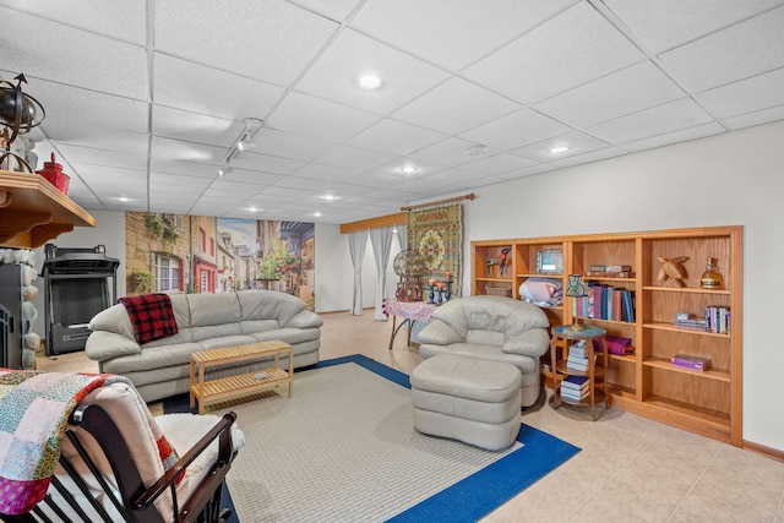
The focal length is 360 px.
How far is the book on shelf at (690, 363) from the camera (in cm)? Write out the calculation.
Edge pixels: (671, 359), (710, 365)
Physical span ≈ 32.5 cm
Span in the image = √((710 − 671)² + (365 − 359)²) = 39 px
Distance = focal length × physical span ÷ span in the image = 360 × 32.5 ÷ 39 = 300.0 cm
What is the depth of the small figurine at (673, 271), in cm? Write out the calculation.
Edge pixels: (656, 274), (687, 274)
Physical span ≈ 26.0 cm
Span in the image = 687 − 656 = 31 px
Distance = focal length × physical span ÷ span in the image = 360 × 26.0 ÷ 31 = 301.9 cm
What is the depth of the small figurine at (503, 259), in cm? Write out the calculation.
Edge pixels: (508, 247), (500, 275)
Physical span ≈ 36.6 cm
Span in the image = √((508 − 500)² + (275 − 247)²) = 29 px
Distance = focal length × physical span ÷ span in the image = 360 × 36.6 ÷ 29 = 454.3 cm
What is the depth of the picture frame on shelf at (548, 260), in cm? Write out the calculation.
Edge pixels: (536, 261), (563, 261)
Physical span ≈ 30.0 cm
Span in the image = 563 − 536 = 27 px
Distance = focal length × physical span ÷ span in the image = 360 × 30.0 ÷ 27 = 400.0 cm
